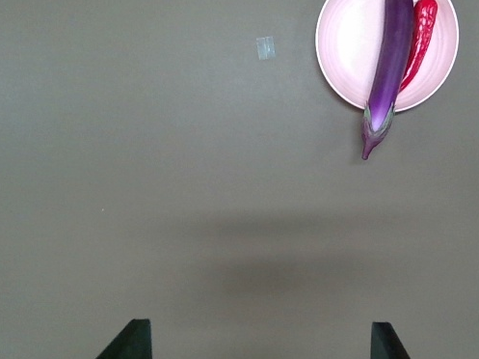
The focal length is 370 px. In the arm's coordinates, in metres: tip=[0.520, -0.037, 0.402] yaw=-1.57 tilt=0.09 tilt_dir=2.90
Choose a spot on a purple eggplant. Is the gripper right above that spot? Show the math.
Purple eggplant: at (397, 33)
Where the gripper would land: (285, 180)
Gap right in the image: about 0.152 m
Gap up in the image: about 0.200 m
Image right, in the arm's axes = (cos(yaw), sin(yaw)) = (cos(-1.57), sin(-1.57)) = (0.001, -1.000)
Image up, in the arm's axes = (-sin(yaw), cos(yaw)) = (1.000, 0.001)
Move = gap right * image right + gap up * image up = 0.152 * (0.001, -1.000) + 0.200 * (1.000, 0.001) = (0.200, -0.152) m
Goal = tip + move = (0.520, -0.037) + (0.200, -0.152) = (0.720, -0.189) m
Length of the move = sqrt(0.200^2 + (-0.152)^2) = 0.251 m
Lined up (within 0.02 m)? 0.251 >= 0.02, so no
